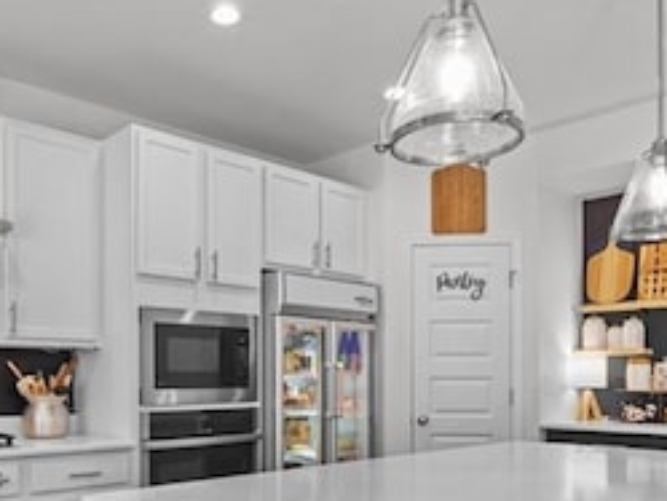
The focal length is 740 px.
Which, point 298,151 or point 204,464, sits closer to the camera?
point 204,464

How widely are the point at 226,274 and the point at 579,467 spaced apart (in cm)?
206

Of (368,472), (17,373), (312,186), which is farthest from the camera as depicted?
(312,186)

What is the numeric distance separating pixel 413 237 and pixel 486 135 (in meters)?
2.74

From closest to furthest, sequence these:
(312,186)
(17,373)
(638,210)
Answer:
(638,210) < (17,373) < (312,186)

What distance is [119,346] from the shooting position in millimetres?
3416

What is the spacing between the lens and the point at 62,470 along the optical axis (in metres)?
2.93

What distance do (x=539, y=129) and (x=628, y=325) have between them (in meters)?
1.32

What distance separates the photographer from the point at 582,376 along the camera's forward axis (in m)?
4.93

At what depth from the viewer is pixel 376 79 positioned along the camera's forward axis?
3.95 m

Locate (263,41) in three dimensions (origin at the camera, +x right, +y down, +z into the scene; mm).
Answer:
(-335, -906, 3447)

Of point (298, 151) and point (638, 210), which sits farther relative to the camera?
point (298, 151)

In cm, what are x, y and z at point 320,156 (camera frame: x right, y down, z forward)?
(-13, -61, 525)

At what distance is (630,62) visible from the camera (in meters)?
3.89

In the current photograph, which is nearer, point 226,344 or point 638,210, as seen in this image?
point 638,210

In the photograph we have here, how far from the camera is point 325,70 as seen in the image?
382 cm

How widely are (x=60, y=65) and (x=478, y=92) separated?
2.47 meters

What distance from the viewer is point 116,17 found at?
3135 mm

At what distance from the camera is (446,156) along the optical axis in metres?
2.08

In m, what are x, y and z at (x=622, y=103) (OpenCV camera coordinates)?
(1.52, -0.75, 4.44)

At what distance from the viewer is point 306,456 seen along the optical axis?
412 cm

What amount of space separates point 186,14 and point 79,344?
1559 mm

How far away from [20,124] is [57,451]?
1.51 meters
